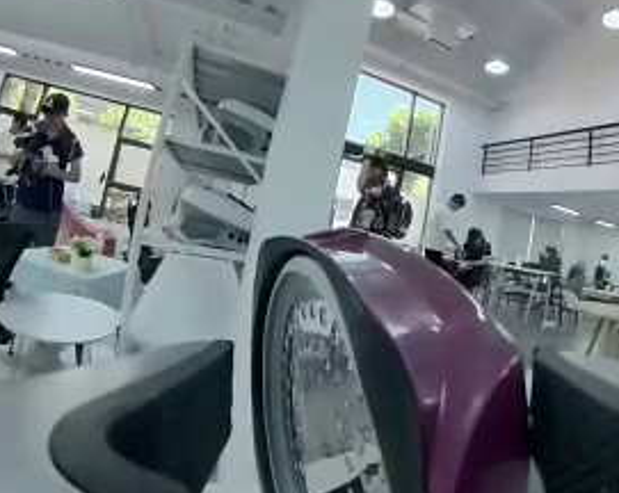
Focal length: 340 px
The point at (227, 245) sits 1.56 m from the camera.
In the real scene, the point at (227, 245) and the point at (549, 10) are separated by 7.54 m, point to point.
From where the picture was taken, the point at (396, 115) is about 7.23 m away.
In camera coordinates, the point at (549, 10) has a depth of 4.75 m.
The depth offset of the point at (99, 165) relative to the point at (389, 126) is -1.15 m.
